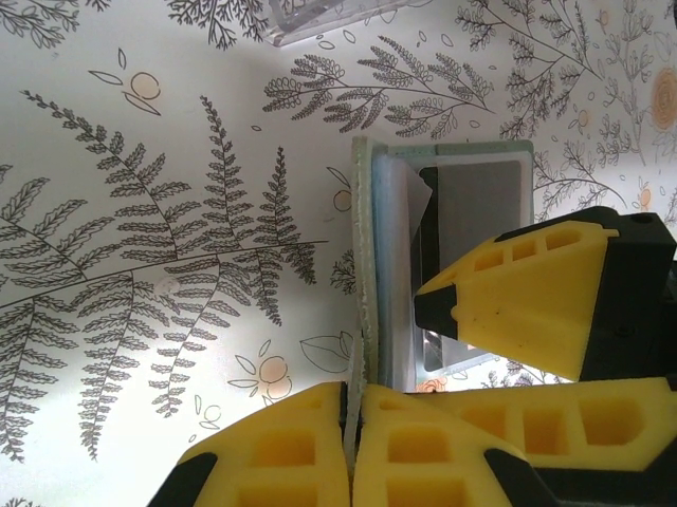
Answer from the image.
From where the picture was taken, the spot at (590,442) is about eight centimetres away.
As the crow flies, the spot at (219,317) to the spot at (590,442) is eleven centimetres.
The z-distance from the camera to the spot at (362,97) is fifteen centimetres.
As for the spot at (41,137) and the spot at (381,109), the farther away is the spot at (381,109).
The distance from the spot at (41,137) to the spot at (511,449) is thirteen centimetres.
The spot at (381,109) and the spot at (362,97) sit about one centimetre from each other.
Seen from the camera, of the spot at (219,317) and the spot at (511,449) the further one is the spot at (219,317).
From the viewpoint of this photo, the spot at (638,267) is twelve centimetres away.
